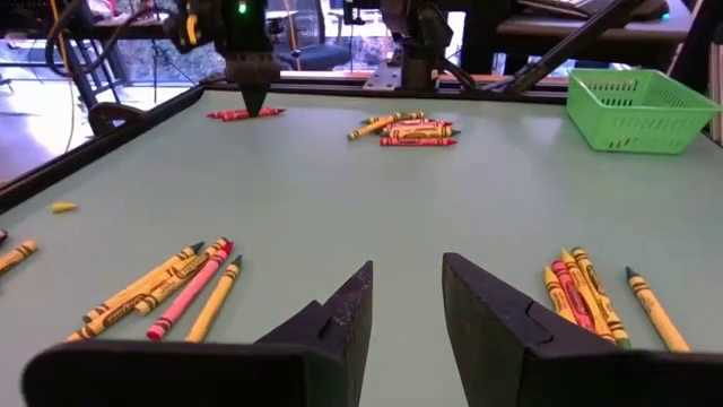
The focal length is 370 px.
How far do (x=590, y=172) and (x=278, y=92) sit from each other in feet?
1.564

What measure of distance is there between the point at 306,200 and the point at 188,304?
0.143m

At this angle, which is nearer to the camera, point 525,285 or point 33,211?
point 525,285

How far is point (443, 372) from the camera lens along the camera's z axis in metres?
0.202

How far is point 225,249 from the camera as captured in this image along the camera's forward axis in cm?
28.5

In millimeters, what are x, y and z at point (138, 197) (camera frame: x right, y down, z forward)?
(-226, -10, 362)

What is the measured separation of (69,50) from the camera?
6.803ft

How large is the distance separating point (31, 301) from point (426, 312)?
0.898 feet

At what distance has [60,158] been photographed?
0.402m

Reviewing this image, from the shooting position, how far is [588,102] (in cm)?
42.1

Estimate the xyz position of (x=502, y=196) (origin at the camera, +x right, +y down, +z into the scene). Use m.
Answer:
(0.130, -0.011, 0.345)

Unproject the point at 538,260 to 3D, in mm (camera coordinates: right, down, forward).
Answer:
(130, 40, 273)

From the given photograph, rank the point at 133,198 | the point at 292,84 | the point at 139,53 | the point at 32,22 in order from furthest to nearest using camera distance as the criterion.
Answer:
the point at 139,53
the point at 32,22
the point at 292,84
the point at 133,198

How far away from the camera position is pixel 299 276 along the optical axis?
0.267 metres

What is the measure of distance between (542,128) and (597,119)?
0.076m

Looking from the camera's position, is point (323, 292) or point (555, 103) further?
point (555, 103)

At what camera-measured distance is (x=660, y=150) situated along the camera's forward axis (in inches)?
15.73

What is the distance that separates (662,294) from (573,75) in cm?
35.8

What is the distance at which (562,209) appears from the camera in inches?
12.81

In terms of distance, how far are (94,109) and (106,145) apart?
0.088 m

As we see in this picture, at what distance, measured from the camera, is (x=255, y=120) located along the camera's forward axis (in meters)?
0.521

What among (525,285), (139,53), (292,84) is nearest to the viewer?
(525,285)

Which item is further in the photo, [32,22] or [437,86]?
[32,22]
